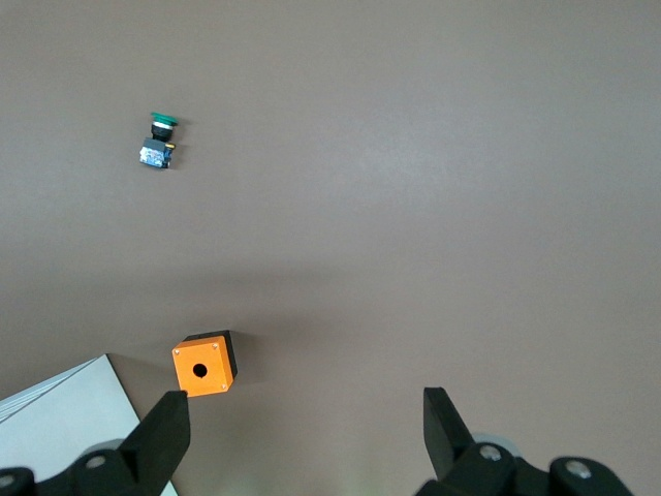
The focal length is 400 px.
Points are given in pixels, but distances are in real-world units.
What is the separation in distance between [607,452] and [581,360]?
6.71 inches

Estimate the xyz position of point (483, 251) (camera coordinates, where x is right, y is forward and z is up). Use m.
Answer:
(0.240, 0.636, -0.003)

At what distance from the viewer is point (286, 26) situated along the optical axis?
0.602 meters

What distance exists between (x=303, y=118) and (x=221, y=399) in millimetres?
479

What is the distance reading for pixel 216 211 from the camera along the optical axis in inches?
25.01

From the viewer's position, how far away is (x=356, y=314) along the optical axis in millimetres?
651

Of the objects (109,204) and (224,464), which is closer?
(109,204)

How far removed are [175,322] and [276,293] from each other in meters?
0.176

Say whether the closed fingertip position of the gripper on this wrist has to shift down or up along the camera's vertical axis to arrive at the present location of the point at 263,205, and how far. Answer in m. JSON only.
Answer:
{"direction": "up", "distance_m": 0.130}

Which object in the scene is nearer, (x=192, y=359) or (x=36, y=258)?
(x=192, y=359)

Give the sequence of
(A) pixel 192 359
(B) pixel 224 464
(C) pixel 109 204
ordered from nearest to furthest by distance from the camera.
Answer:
1. (A) pixel 192 359
2. (C) pixel 109 204
3. (B) pixel 224 464

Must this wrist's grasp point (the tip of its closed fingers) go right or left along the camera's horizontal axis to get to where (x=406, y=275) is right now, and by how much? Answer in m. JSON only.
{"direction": "right", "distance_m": 0.129}

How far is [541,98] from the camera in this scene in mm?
608

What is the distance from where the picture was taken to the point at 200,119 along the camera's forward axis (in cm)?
61.9

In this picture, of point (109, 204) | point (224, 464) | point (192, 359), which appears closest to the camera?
point (192, 359)

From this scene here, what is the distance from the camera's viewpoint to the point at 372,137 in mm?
619

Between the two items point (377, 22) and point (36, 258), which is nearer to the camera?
point (377, 22)

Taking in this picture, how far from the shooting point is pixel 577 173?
2.032 feet

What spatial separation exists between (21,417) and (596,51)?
0.923m

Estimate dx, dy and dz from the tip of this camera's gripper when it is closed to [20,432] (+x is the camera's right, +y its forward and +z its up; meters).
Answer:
(-0.351, 0.295, -0.152)

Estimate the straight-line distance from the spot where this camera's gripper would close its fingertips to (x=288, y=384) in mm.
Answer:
532

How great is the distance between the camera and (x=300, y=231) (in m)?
0.637

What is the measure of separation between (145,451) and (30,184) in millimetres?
693

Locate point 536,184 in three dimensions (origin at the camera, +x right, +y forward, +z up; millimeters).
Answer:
(319, 622, 102)

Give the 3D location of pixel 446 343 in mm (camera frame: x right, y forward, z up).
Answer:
(186, 654, -154)

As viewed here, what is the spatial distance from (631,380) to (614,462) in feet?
0.478

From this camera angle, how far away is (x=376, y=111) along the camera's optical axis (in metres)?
0.614
